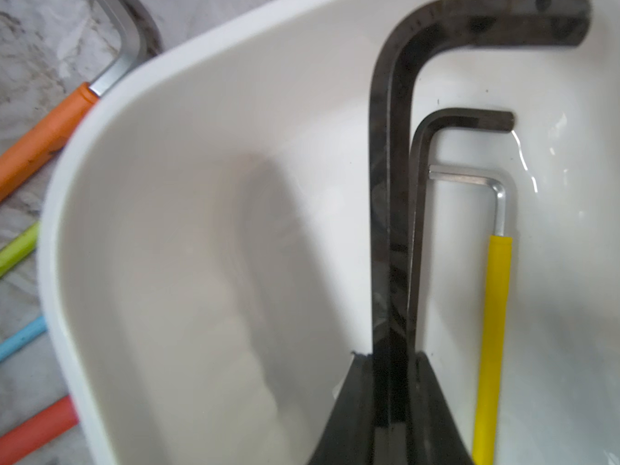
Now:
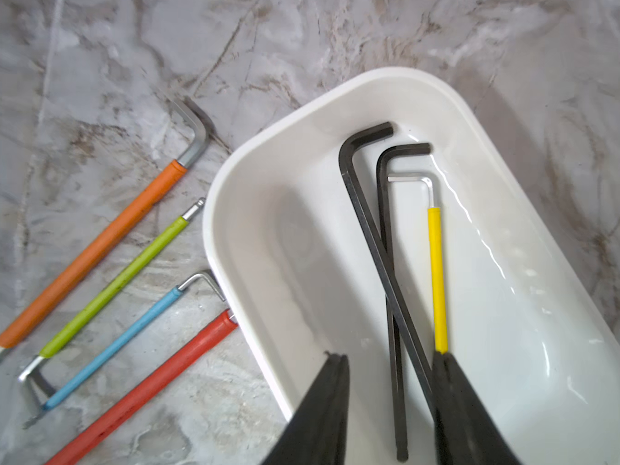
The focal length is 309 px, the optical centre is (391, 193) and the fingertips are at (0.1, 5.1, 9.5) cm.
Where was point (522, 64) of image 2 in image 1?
out of view
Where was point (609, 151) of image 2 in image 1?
out of view
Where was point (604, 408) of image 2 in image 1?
out of view
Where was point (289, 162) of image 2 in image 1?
[270, 113]
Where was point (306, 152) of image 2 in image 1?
[306, 98]
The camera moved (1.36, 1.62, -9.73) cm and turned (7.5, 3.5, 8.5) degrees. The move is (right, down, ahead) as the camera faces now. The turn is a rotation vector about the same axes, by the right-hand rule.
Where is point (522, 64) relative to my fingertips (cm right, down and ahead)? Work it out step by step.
Match in image 1: out of view, so can't triangulate
Depth ~ 25.4 cm
Right of the camera ~ 10.7 cm
Down from the camera ~ -9.9 cm
Offset = (right, down, depth) - fingertips = (10.7, -9.9, 25.4) - (0.1, 5.1, 9.5) = (10.6, -15.0, 15.9) cm
Would the fingertips close on that exact spot? no
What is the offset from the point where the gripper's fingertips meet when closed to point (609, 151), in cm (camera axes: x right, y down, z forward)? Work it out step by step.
Match in image 1: out of view, so can't triangulate
Depth ~ 24.6 cm
Right of the camera ~ 17.3 cm
Down from the camera ~ -3.1 cm
Offset = (right, down, depth) - fingertips = (17.3, -3.1, 24.6) - (0.1, 5.1, 9.5) = (17.2, -8.2, 15.1) cm
Would the fingertips close on that exact spot? no
